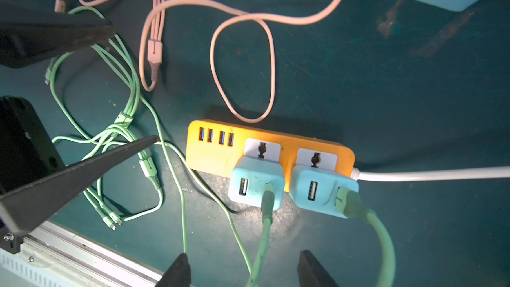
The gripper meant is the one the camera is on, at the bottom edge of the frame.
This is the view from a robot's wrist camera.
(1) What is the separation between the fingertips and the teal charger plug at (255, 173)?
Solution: 6.3 centimetres, roughly.
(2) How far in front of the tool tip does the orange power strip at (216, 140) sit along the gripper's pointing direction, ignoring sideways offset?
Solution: 10.9 centimetres in the pointing direction.
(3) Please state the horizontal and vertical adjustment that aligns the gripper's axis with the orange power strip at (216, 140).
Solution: Move 2.4 centimetres left and 2.1 centimetres up.
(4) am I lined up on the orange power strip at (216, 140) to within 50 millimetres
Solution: Yes.
